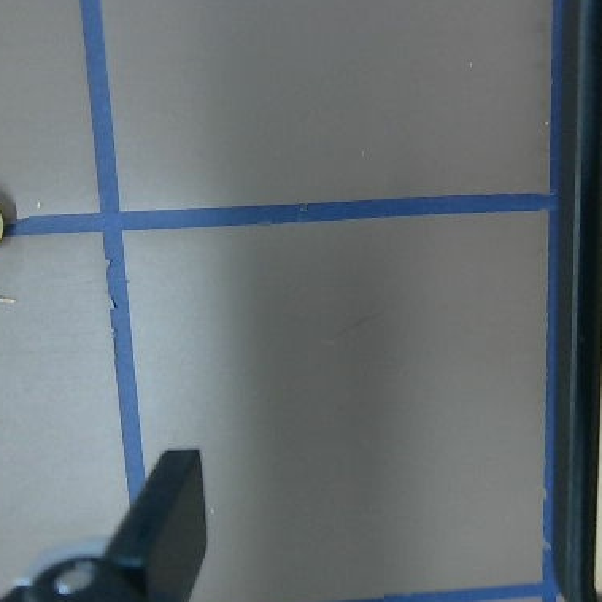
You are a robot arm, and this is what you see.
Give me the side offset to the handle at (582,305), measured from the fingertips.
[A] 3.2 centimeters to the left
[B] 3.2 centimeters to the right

[B]

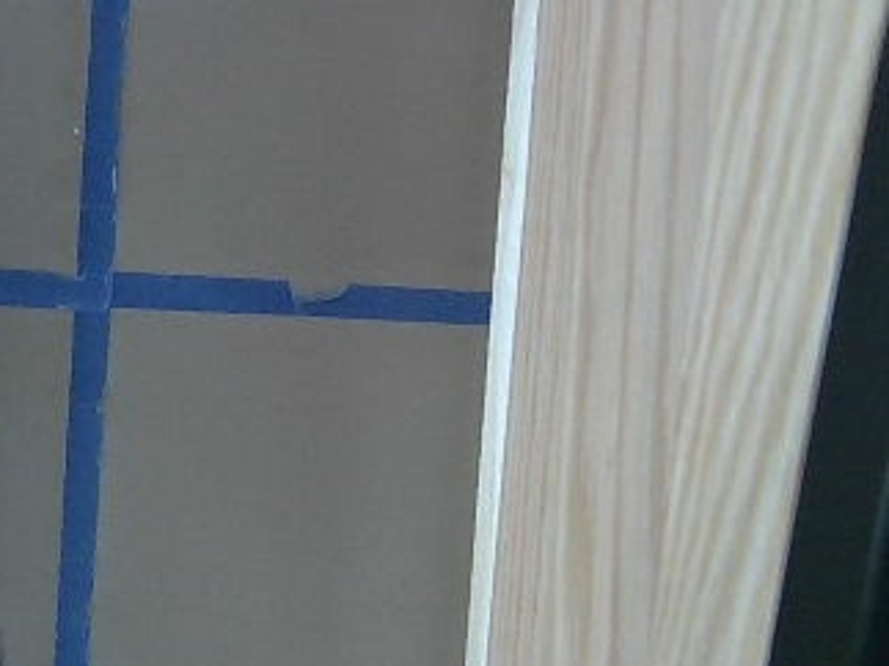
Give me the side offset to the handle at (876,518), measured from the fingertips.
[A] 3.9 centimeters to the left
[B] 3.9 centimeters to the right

[B]

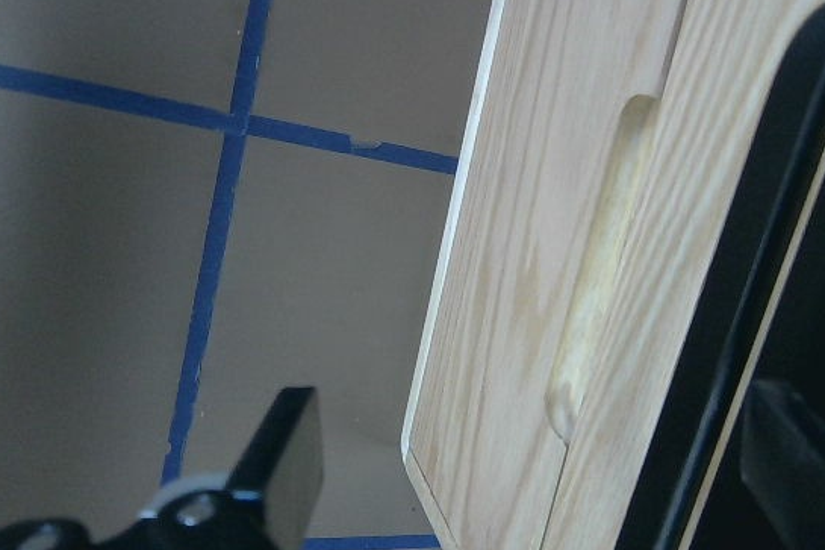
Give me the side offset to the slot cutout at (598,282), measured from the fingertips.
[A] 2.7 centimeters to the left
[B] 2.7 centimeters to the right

[B]

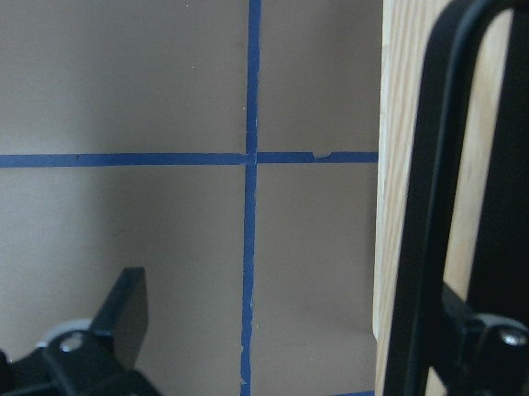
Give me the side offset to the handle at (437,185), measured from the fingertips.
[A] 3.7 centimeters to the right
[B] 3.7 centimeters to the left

[A]

